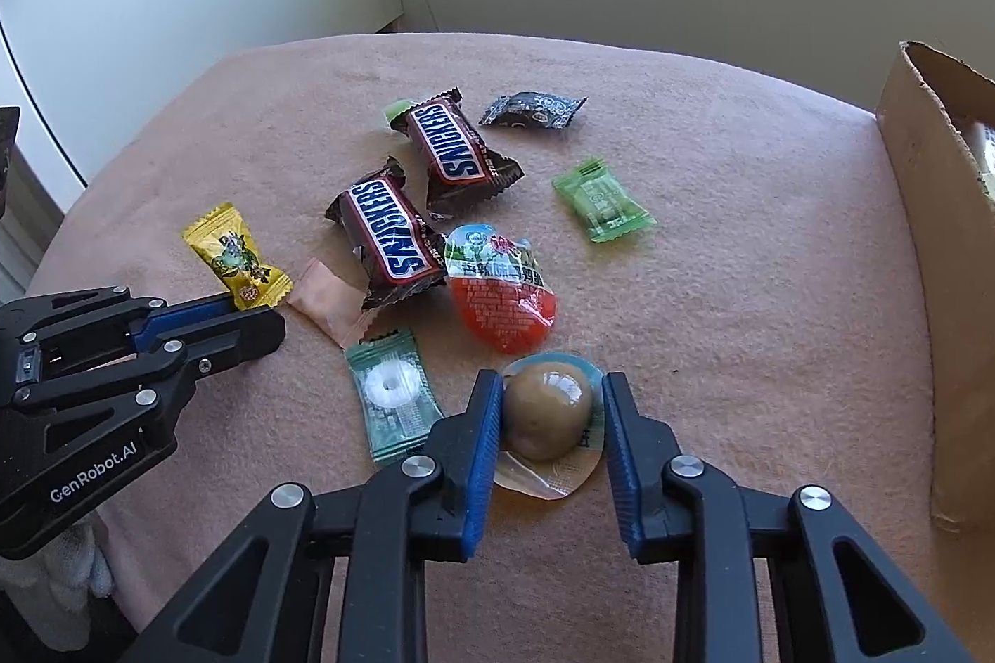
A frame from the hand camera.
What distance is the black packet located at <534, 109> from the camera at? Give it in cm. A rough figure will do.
20 centimeters

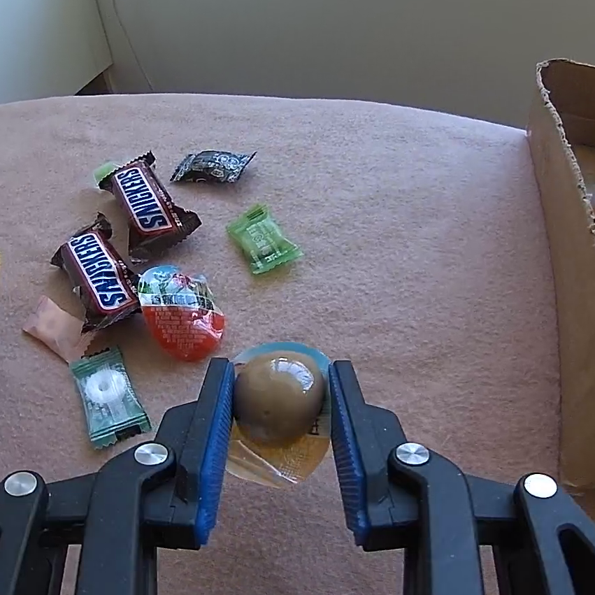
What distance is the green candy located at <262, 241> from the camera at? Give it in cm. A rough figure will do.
21 centimeters

